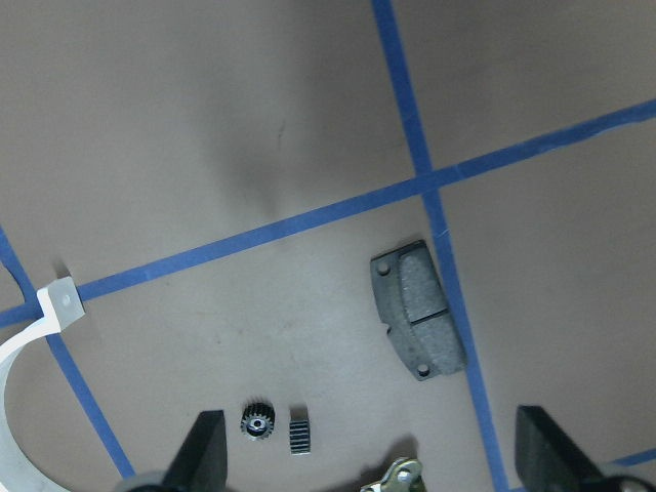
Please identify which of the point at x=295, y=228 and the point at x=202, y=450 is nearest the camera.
the point at x=202, y=450
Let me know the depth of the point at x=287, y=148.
~26.3cm
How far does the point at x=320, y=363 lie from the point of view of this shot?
~30.5cm
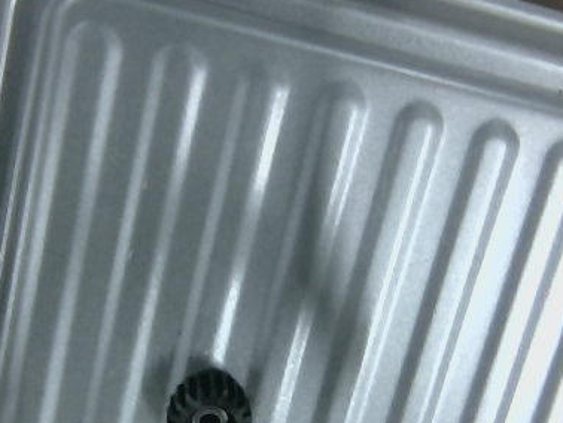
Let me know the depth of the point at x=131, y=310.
~17.2cm
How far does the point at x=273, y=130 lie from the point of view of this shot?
~16.9cm
